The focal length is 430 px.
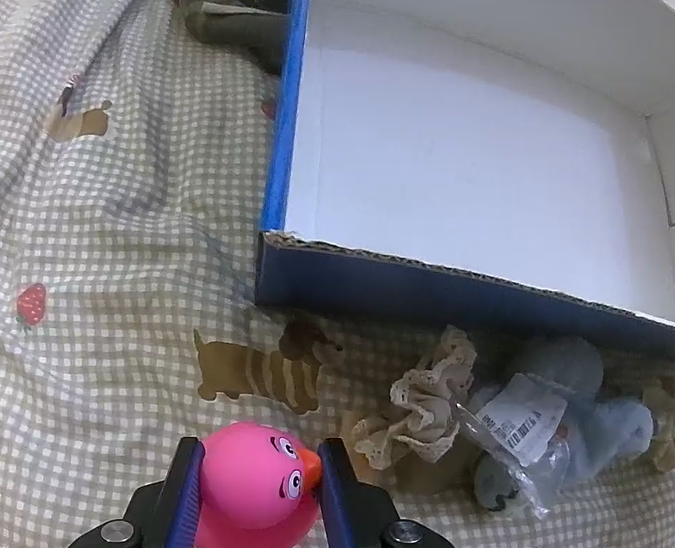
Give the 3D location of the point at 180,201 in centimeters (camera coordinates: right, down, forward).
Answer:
(-8.8, -4.3, 23.4)

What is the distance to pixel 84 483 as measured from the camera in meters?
0.149

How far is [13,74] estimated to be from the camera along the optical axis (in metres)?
0.220

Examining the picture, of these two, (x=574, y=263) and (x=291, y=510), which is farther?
(x=574, y=263)

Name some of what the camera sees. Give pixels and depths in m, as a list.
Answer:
- pink duck [254,500]: 0.093 m

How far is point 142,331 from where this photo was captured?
18.8cm

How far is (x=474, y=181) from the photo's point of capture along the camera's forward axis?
0.257m

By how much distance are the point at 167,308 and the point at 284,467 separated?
0.120 m

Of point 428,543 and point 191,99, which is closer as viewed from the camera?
point 428,543

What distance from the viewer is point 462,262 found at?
240mm

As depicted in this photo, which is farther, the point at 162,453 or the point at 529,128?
the point at 529,128

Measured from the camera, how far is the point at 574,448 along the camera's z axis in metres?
0.172

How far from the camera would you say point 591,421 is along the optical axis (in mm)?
176

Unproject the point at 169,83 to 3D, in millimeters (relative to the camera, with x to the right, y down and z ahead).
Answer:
(-109, -136, 265)

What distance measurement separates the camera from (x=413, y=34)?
27.9 centimetres

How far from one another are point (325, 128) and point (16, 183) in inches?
7.59

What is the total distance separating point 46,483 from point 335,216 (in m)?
0.198

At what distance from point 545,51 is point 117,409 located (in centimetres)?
37.6
